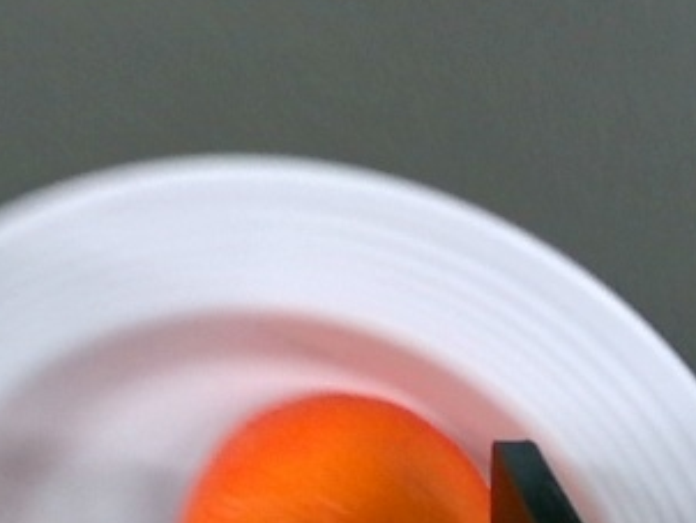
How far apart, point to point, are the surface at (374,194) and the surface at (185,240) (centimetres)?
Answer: 4.1 cm
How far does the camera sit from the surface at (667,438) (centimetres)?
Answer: 18.9 cm
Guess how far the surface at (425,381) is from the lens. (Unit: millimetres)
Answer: 193 mm
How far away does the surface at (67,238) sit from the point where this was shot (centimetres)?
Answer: 18.8 cm
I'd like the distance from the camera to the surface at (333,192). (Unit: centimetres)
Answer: 18.2 cm
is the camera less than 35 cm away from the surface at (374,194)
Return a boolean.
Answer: true
